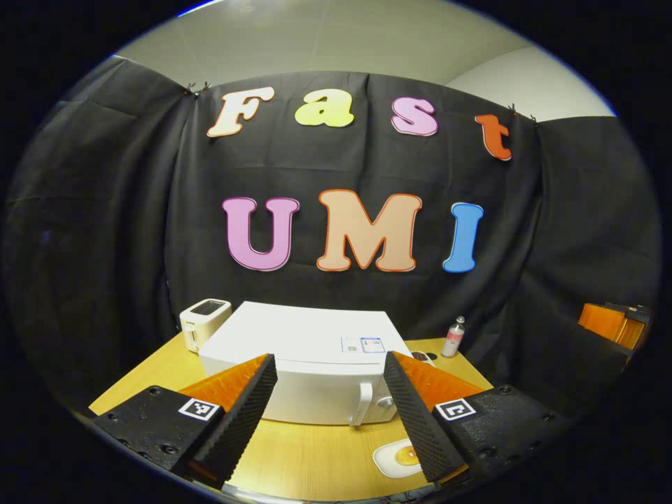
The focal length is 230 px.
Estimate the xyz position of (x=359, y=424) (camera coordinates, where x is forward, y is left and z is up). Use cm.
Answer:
(30.6, -4.9, -37.7)

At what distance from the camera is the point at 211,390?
8.0 cm

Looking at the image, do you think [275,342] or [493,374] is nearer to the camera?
[275,342]

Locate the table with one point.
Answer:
(302,455)

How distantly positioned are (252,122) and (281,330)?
894mm

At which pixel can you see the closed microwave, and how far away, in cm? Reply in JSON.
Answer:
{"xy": [302, 364], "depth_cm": 30.9}

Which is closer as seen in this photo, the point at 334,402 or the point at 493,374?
the point at 334,402

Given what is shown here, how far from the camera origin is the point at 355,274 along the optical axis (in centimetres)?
74.1

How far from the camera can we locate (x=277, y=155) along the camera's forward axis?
0.732 meters

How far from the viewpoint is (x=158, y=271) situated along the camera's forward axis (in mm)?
749

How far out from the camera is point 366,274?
2.422 ft

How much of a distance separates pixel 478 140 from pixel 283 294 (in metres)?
1.044

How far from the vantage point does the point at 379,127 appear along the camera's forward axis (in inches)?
27.48

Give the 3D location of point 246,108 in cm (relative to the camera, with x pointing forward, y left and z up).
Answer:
(73.9, 38.8, 73.0)

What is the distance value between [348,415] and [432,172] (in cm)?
85.1

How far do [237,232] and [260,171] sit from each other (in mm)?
272

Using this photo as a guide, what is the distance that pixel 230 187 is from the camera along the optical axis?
0.764 m

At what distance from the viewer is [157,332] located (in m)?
0.716
